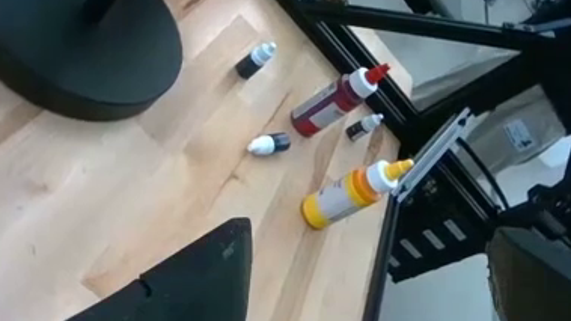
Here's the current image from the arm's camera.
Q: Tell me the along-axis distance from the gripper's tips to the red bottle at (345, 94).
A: ~14.9in
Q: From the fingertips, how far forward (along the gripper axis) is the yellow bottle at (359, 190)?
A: ~11.8in
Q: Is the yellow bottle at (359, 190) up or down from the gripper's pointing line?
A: down
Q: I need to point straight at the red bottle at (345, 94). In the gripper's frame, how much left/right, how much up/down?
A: right: 0.1in, then down: 2.0in
